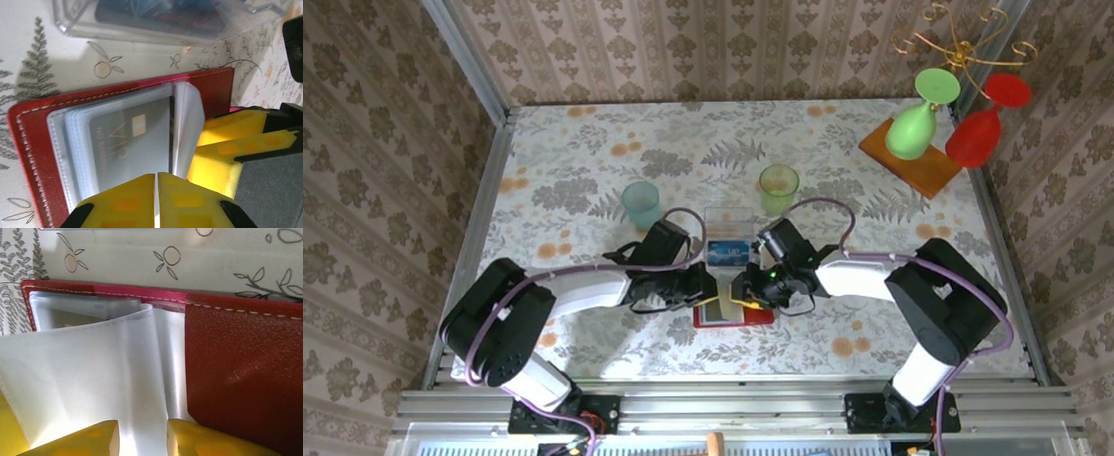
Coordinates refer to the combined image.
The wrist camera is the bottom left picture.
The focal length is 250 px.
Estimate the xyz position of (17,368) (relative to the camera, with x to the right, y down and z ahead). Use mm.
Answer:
(-45, 9, 81)

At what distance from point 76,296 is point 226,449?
0.078 meters

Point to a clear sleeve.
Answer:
[94,368]

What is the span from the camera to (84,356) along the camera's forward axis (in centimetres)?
8.7

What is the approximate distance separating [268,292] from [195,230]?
0.081ft

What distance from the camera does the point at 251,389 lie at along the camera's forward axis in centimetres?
7.0

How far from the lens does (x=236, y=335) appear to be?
0.067m

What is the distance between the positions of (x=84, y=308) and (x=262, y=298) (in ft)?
0.217

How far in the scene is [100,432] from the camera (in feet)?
0.258

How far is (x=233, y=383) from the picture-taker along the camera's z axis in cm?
7.3

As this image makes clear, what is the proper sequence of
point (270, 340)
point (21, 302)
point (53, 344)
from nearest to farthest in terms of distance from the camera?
1. point (270, 340)
2. point (53, 344)
3. point (21, 302)

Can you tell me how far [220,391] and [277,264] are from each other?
3.9cm

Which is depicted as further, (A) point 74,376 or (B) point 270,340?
(A) point 74,376

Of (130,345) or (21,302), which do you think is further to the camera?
(21,302)

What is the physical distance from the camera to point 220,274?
6.7cm

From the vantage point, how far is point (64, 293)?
10.9 centimetres

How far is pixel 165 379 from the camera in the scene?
91 millimetres

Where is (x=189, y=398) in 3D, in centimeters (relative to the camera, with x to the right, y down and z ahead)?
(1.3, 1.9, 8.6)
